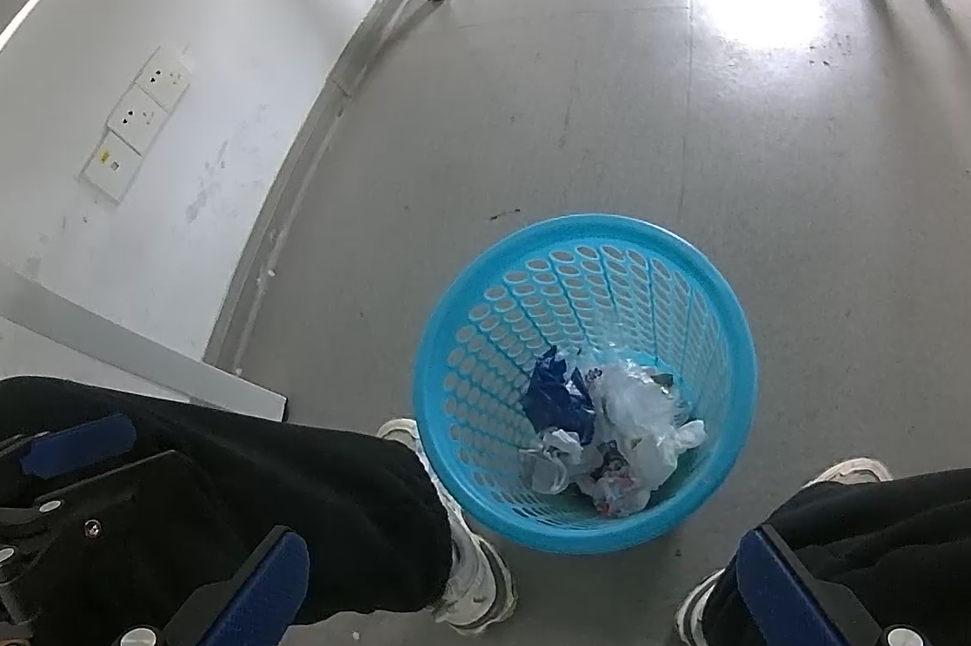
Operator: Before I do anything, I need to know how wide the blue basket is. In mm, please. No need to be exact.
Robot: roughly 261 mm
